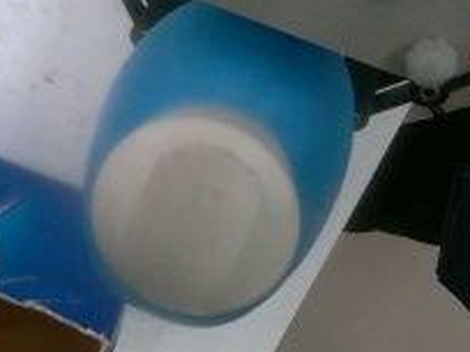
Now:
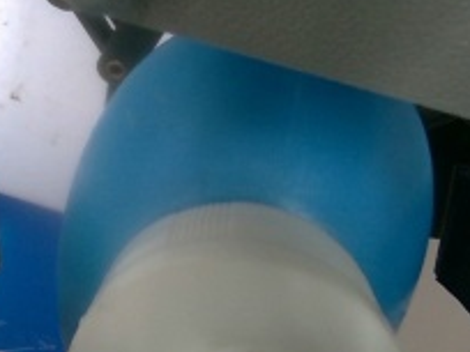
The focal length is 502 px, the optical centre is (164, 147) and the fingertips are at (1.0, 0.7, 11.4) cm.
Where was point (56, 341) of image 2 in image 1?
[82, 297]
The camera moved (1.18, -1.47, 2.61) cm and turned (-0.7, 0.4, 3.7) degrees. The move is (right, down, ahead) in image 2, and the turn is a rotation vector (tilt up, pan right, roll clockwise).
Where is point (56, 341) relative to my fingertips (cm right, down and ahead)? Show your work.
In image 1: (82, 297)
Lens distortion: small
Corrected for the turn = (82, 297) rotated by (0.7, -0.4, -3.7) degrees = (88, 296)
Parallax in y = 296 - 341 = -45 px
Pixels from centre = 296 - 147 = 149 px
Depth = (focal length · move down - pixels from centre · move ahead) / parallax = (502 · (-1.47) - 149 · 2.61) / (-45) = (-737.94 - 388.89) / (-45) = -1126.83 / (-45) = 25.0 cm
Right of the camera = (x - centre x) · depth / focal length = (56 - 164) · 25.0 / 502 = -5.4 cm
Down from the camera = (y - centre y) · depth / focal length = (341 - 147) · 25.0 / 502 = 9.7 cm
From the fingertips = (right, down, depth) - fingertips = (-5.4, 9.7, 25.0) - (1.0, 0.7, 11.4) = (-6.4, 9.0, 13.6) cm
Between the fingers? no
